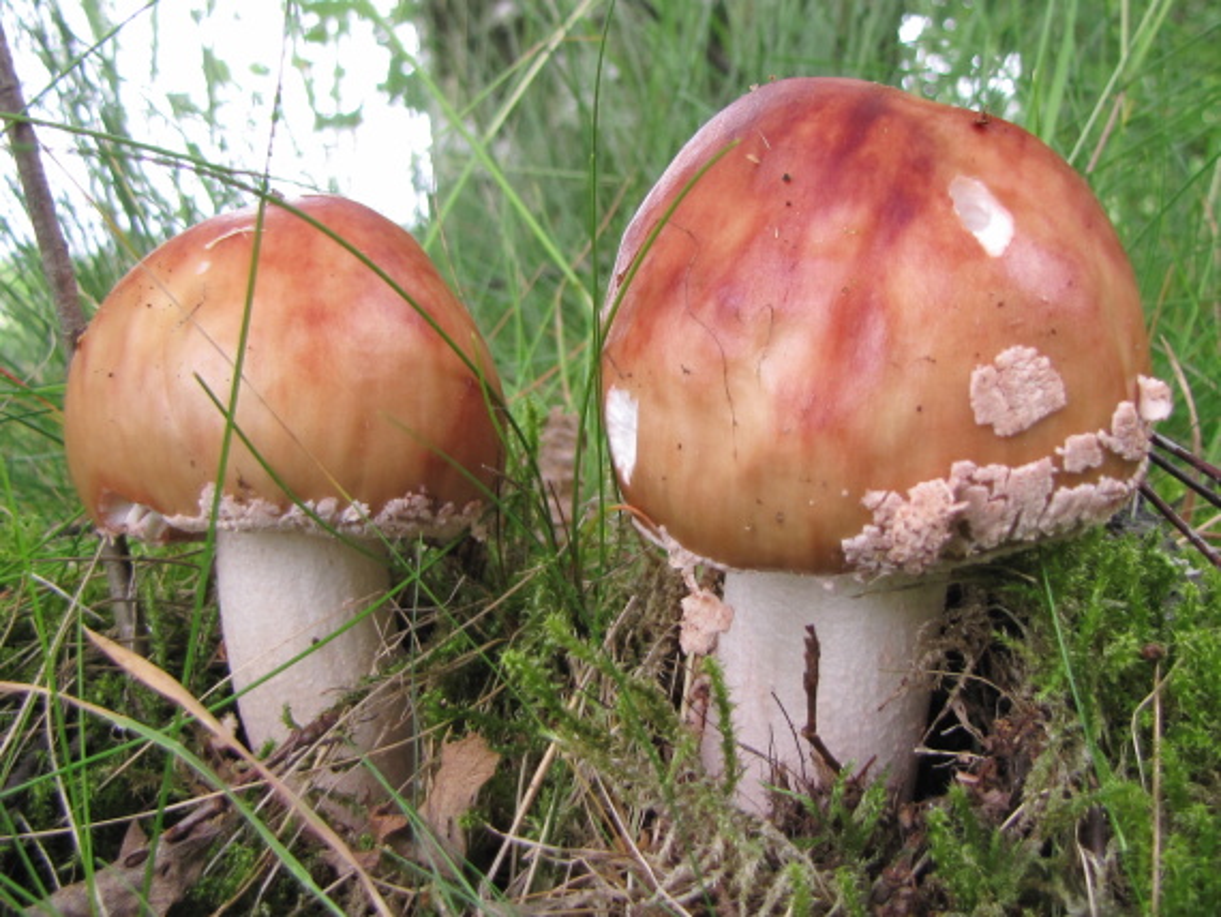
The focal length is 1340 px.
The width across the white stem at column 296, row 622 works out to 3.1 centimetres.
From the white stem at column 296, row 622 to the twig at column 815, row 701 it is 9.6 centimetres.
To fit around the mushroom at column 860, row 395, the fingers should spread 7.8 centimetres.
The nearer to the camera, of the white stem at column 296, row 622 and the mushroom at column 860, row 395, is the mushroom.
